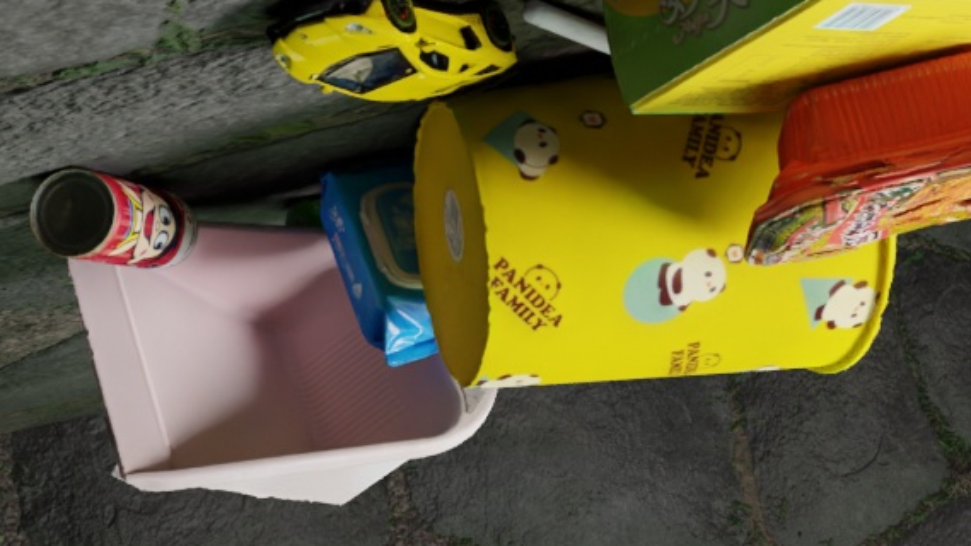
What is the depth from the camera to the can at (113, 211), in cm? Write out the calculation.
Edge pixels: (29, 204), (197, 235)
Physical size across the line of sight ~ 10.6 cm
Size in the image = sqrt((197 - 29)**2 + (235 - 204)**2) = 171 px
Focal length ~ 1570 px
Distance = focal length * physical size / size in the image = 1570 * 10.6 / 171 = 97.3 cm
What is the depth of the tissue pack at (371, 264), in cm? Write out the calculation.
Edge pixels: (363, 166), (392, 366)
Physical size across the line of sight ~ 14.1 cm
Size in the image = sqrt((392 - 363)**2 + (366 - 166)**2) = 202 px
Distance = focal length * physical size / size in the image = 1570 * 14.1 / 202 = 109.6 cm
